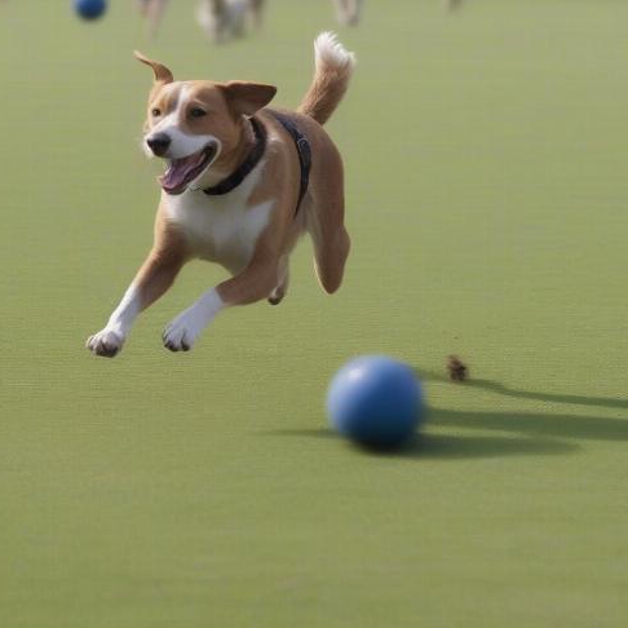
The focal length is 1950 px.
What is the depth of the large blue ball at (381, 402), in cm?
610.9
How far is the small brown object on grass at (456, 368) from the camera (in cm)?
734.4
